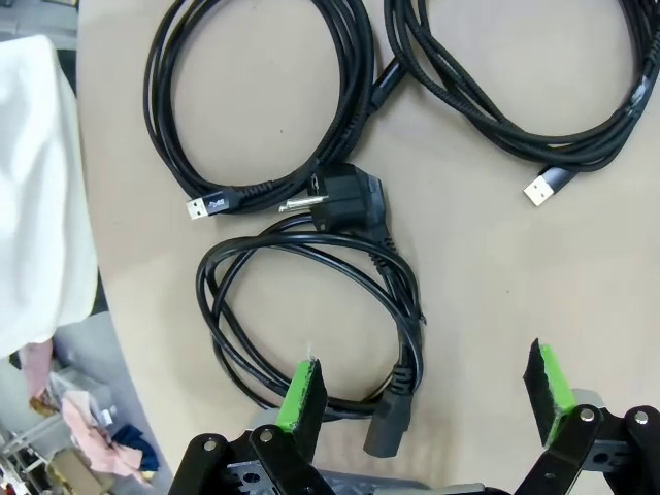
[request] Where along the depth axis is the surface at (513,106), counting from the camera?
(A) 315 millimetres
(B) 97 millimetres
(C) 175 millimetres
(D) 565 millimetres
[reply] C
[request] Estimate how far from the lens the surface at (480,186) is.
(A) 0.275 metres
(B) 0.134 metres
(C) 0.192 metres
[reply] C
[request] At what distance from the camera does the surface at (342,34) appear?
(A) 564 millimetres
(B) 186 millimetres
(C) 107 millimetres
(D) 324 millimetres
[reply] B
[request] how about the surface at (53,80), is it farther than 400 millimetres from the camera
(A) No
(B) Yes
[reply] A
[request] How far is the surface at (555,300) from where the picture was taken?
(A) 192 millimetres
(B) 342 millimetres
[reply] A
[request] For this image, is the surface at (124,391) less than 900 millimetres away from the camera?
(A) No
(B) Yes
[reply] A
